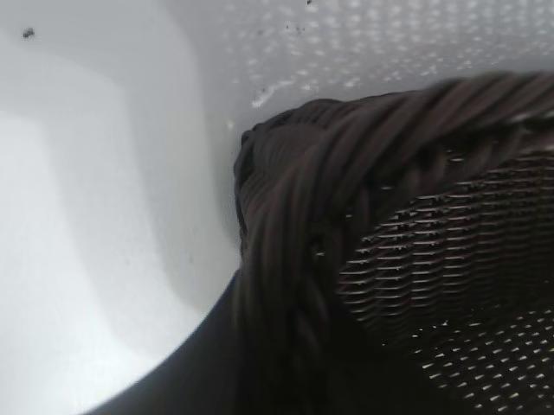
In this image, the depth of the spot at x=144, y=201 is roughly 188 mm.
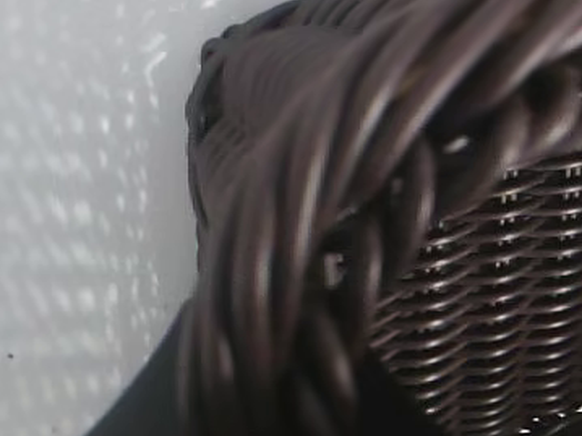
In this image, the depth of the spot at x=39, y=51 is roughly 174 mm.
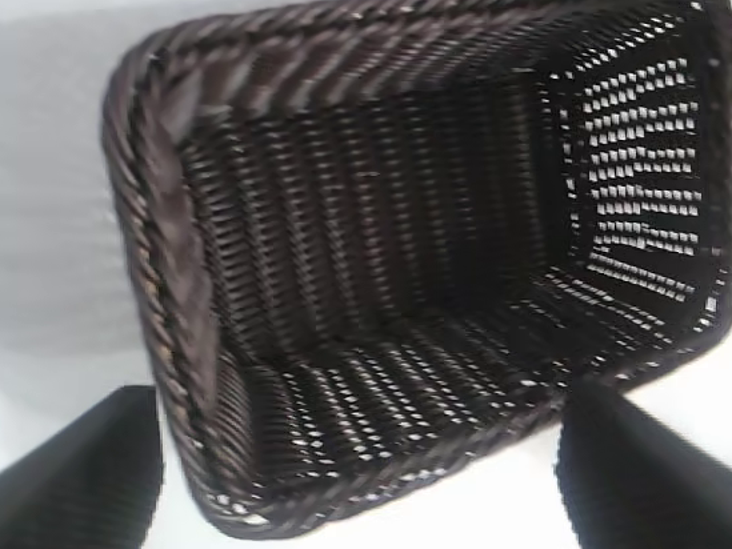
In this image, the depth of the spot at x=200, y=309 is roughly 278 mm.
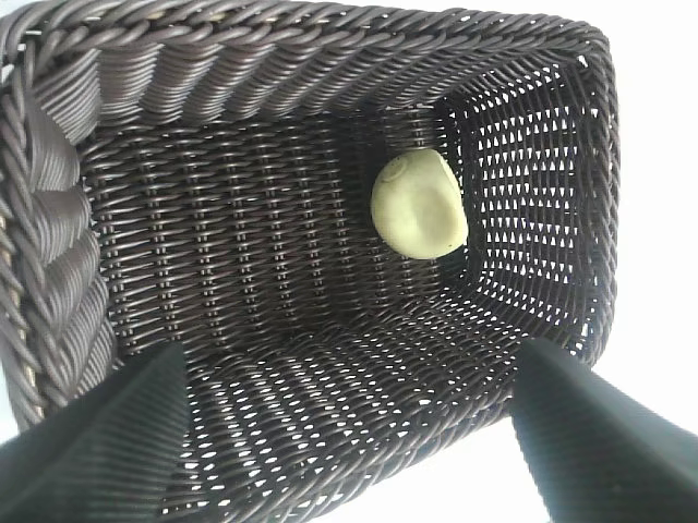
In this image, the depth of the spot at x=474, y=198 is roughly 373 mm.
